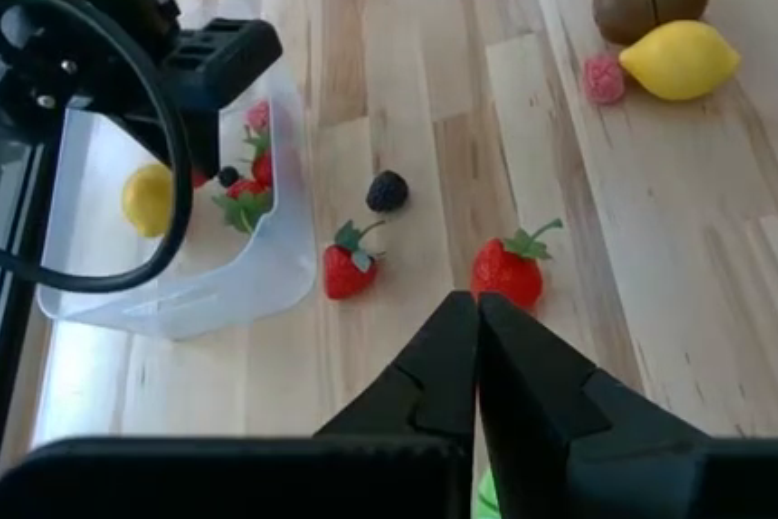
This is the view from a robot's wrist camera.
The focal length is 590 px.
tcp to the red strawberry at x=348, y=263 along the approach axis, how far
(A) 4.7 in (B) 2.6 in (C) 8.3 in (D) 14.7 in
C
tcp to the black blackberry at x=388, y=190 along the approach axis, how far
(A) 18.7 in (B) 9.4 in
B
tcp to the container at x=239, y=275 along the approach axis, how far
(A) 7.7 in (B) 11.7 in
A
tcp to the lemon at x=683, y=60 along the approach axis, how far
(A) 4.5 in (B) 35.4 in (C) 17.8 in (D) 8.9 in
D
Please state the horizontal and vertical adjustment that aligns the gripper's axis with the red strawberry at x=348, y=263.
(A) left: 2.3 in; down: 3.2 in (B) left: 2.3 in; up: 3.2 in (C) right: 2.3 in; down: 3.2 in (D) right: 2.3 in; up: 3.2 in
A
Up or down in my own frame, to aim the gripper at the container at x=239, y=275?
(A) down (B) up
A
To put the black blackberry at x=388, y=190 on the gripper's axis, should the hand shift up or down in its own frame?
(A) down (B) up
A
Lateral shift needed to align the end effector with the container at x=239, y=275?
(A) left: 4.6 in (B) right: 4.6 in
A
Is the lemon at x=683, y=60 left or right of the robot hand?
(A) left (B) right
B
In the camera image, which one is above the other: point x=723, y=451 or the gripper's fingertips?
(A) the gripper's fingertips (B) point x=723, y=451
A
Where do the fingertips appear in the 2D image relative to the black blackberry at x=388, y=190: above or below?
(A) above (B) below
B
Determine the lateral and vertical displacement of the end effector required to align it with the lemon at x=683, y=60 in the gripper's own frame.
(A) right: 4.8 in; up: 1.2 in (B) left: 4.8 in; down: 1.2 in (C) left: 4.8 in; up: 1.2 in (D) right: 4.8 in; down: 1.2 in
A
